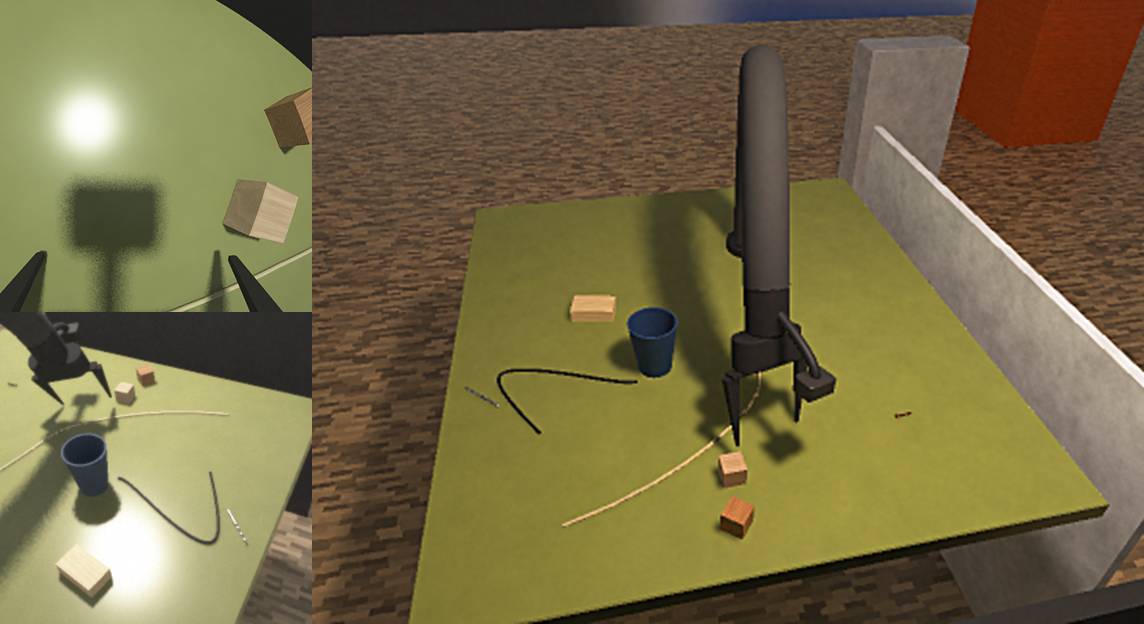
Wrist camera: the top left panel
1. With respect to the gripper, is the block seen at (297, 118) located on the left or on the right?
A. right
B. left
A
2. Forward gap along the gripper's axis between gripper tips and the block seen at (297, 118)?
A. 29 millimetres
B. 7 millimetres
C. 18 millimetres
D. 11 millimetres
A
